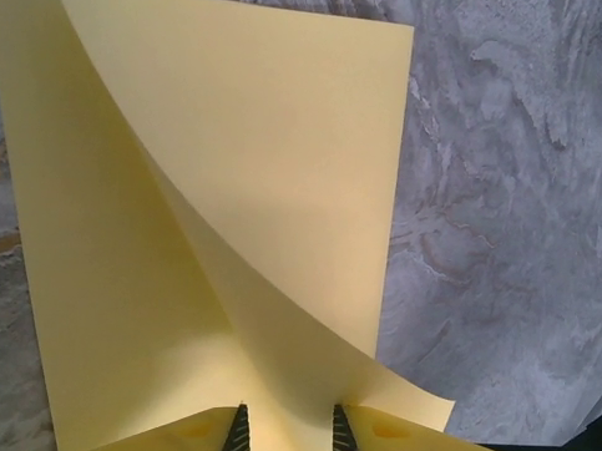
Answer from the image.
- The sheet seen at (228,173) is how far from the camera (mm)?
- 99 mm.
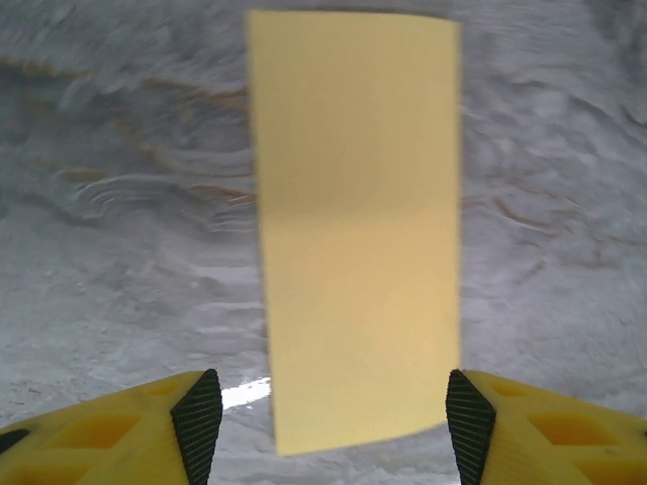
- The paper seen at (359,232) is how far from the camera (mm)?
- 184 mm.
